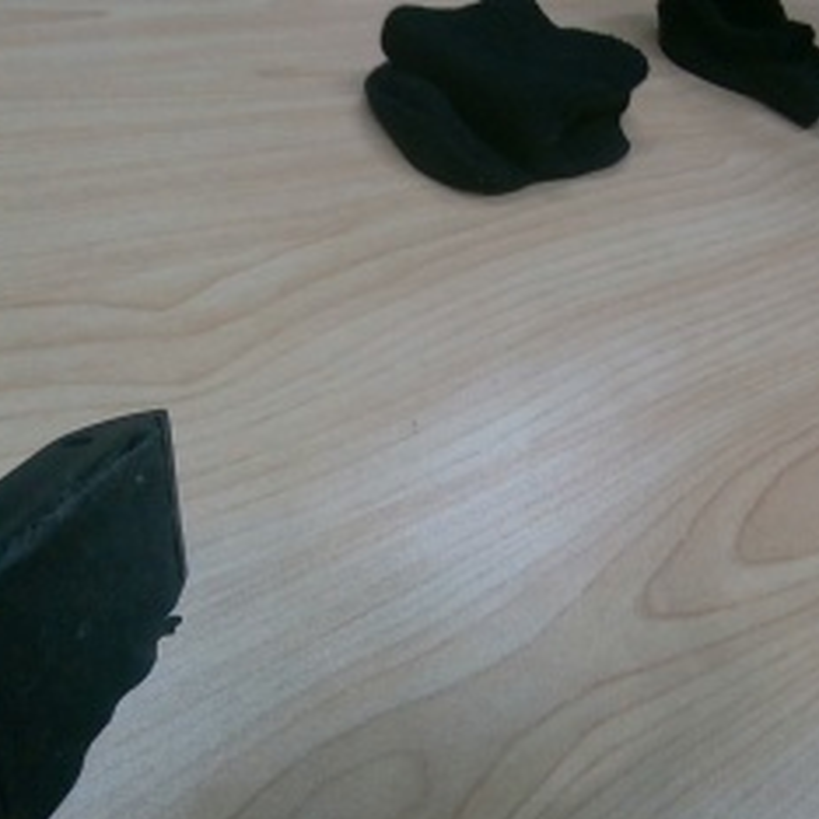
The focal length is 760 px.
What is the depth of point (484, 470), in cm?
16.4
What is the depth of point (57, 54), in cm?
24.6
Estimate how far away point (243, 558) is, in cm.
13.9
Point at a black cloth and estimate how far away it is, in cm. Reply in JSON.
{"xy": [498, 92], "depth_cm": 23.8}
